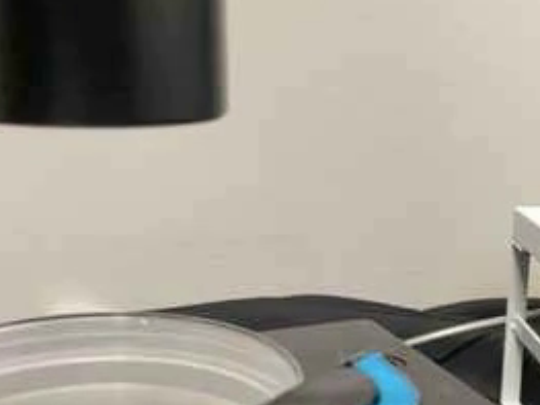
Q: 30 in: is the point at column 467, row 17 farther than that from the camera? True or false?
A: true
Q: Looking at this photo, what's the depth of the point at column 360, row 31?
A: 45.7 in
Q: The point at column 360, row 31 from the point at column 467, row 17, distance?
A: 5.4 in
